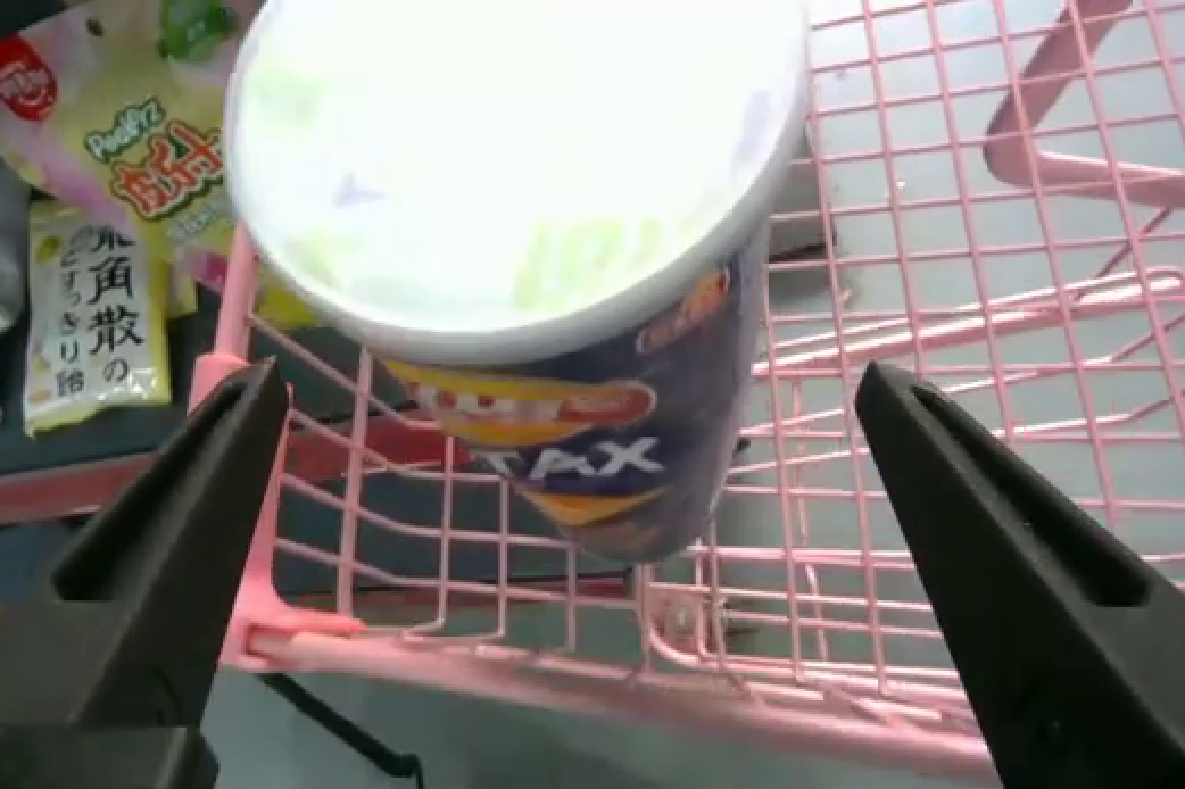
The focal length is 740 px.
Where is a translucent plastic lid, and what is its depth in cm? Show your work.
Pixel: (496, 148)
Endpoints: (230, 167), (767, 167)
Size in pixels = 767 - 230 = 537 px
Physical size ≈ 5.8 cm
Distance from the camera = focal length * physical size / size in pixels = 740 * 5.8 / 537 = 8.0 cm
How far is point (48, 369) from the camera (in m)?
0.514
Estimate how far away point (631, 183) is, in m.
0.073
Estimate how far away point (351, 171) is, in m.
0.080
